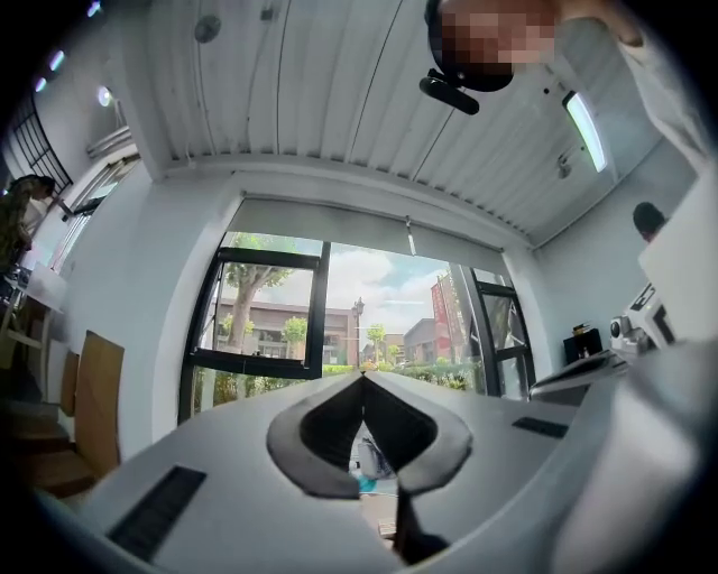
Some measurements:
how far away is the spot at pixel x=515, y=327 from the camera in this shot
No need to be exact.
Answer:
69 in
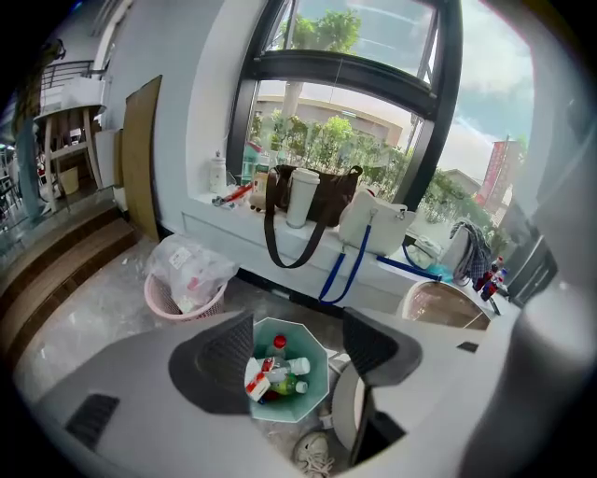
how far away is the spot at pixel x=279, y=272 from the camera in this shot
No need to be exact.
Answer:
22 in
